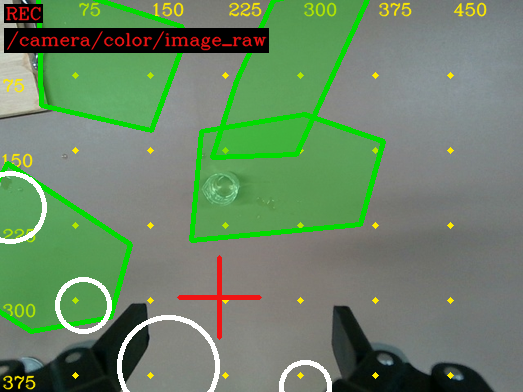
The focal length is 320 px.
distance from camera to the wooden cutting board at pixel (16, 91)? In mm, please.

483 millimeters

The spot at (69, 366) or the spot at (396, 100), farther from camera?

The spot at (396, 100)

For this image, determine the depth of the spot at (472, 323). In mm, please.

562 millimeters

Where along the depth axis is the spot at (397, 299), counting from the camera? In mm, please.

555 millimeters

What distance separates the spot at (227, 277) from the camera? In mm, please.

552 millimeters

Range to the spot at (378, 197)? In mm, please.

522 millimeters

